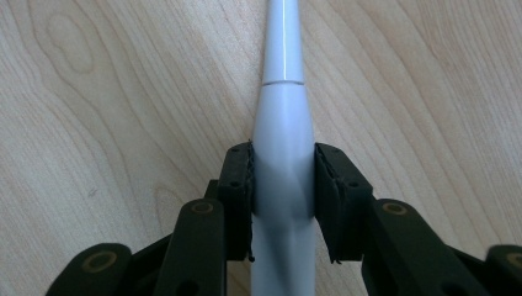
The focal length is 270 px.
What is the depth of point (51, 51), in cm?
10.4
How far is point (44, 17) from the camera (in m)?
0.103
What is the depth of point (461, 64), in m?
0.117
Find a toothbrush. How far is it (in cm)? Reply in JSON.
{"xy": [283, 241], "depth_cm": 9.0}
